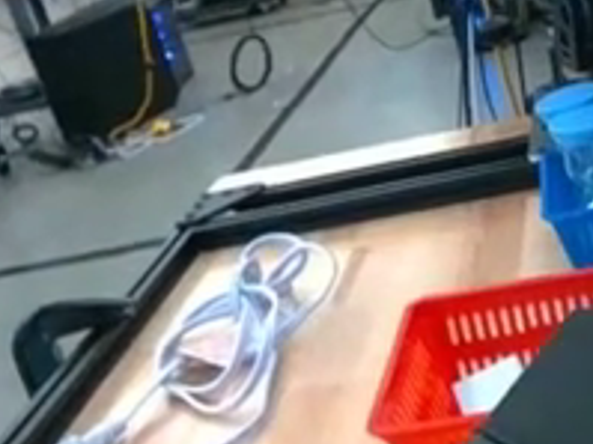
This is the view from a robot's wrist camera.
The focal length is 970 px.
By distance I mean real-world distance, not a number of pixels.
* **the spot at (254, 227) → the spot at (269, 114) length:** 3451 mm
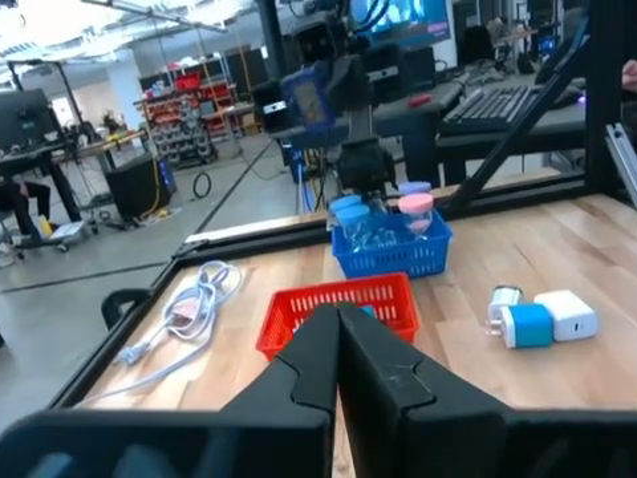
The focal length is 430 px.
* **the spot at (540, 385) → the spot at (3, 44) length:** 5674 mm
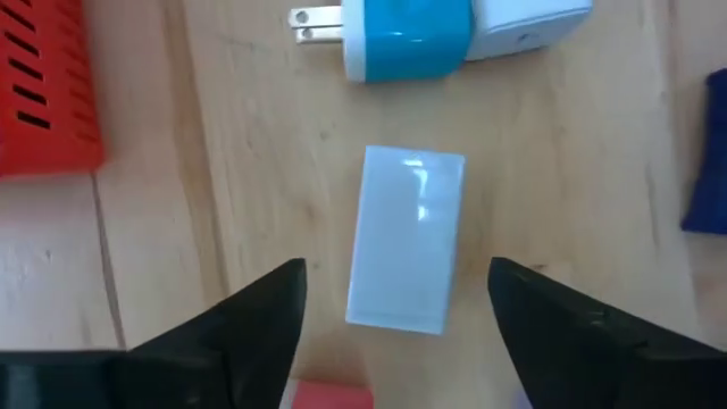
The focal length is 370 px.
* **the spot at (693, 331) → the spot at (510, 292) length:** 104 mm
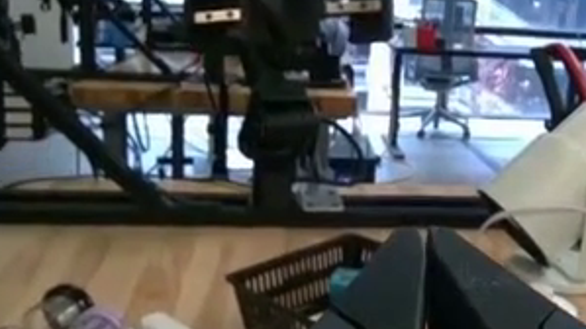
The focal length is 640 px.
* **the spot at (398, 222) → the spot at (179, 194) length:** 278 mm
